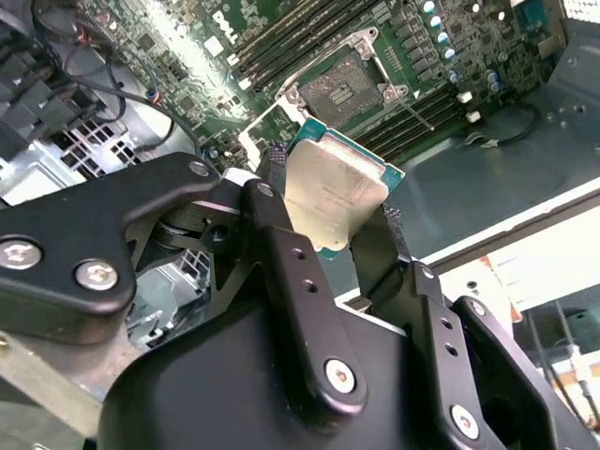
Prompt: Depth estimate for the point at x=288, y=337, please.
(1) 7cm (2) 4cm
Response: (1) 7cm

Prompt: Depth estimate for the point at x=65, y=82, please.
(1) 28cm (2) 19cm (3) 41cm
Response: (1) 28cm

Prompt: Depth estimate for the open socket near x=349, y=86, please.
(1) 8cm (2) 17cm (3) 33cm (4) 65cm
Response: (3) 33cm

